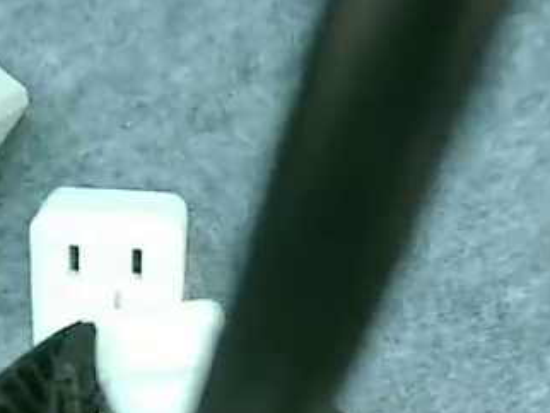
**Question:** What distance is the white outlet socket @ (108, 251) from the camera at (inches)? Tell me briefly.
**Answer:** The depth of the white outlet socket @ (108, 251) is 5.7 inches.

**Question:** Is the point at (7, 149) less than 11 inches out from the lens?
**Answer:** Yes

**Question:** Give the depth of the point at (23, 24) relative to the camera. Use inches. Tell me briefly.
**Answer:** In camera coordinates, the point at (23, 24) has a depth of 5.9 inches.

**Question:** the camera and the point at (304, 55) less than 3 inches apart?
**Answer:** No

